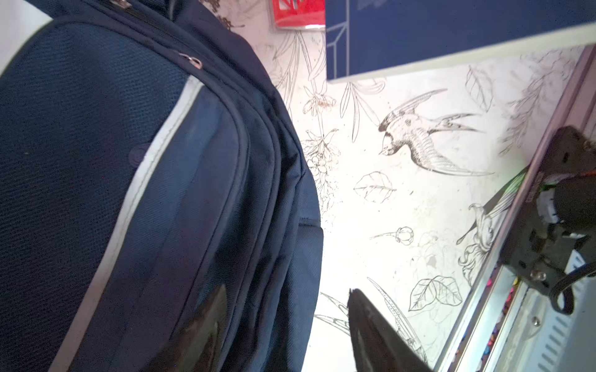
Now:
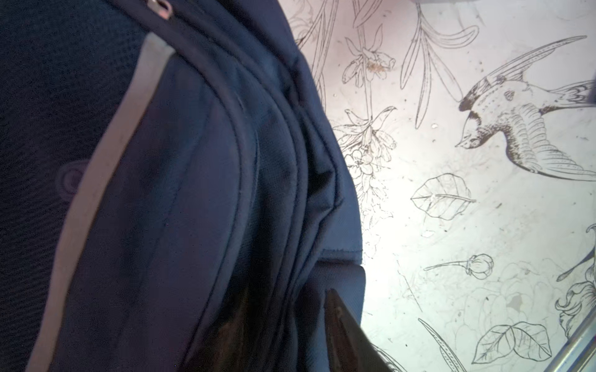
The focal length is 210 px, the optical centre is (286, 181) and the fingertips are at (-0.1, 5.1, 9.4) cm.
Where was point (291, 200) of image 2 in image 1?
[271, 171]
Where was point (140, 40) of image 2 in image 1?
[185, 79]
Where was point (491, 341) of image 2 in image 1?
[419, 292]
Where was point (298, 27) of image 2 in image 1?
[273, 79]
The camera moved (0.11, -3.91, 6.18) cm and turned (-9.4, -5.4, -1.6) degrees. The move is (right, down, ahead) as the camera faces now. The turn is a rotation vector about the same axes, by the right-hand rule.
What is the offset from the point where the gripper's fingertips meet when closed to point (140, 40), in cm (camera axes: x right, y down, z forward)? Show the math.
Same point in image 1: (185, 79)
Lens distortion: small
With the camera's turn undone = (185, 79) rotated by (9.4, 5.4, 1.6) degrees = (203, 35)
Parallax in x = 203 - 140 = 63 px
Pixels from centre = 203 - 286 = -83 px
Depth = (focal length * move right - pixels from centre * move ahead) / parallax = (210 * 0.11 - (-83) * 6.18) / 63 = (23.1 - (-512.94)) / 63 = 536.04 / 63 = 8.5 cm
Right of the camera ~ -5.9 cm
Down from the camera ~ -5.4 cm
From the fingertips = (right, down, depth) - fingertips = (-5.9, -5.4, 8.5) - (-0.1, 5.1, 9.4) = (-5.8, -10.5, -0.9) cm
Between the fingers? no
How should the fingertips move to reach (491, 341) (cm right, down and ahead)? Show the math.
Same point in image 1: (419, 292)
Lens distortion: small
With the camera's turn undone = (419, 292) rotated by (9.4, 5.4, 1.6) degrees = (435, 260)
Parallax in y = 260 - 341 = -81 px
Pixels from centre = 260 - 181 = 79 px
Depth = (focal length * move down - pixels from centre * move ahead) / parallax = (210 * (-3.91) - 79 * 6.18) / (-81) = (-821.1 - 488.22) / (-81) = -1309.32 / (-81) = 16.2 cm
Right of the camera ~ 15.9 cm
Down from the camera ~ 11.6 cm
From the fingertips = (right, down, depth) - fingertips = (15.9, 11.6, 16.2) - (-0.1, 5.1, 9.4) = (16.0, 6.5, 6.8) cm
Between the fingers? no
